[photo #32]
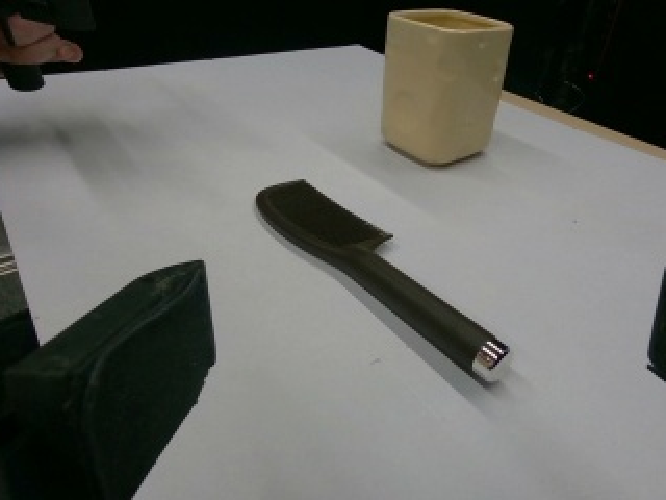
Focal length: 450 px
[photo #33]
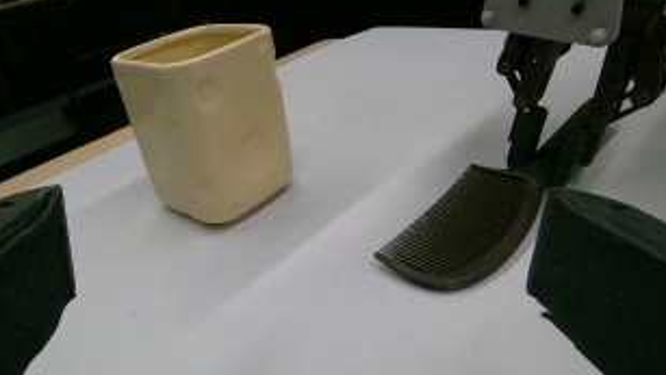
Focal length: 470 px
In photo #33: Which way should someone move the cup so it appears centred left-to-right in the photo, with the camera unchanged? right
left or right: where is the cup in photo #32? right
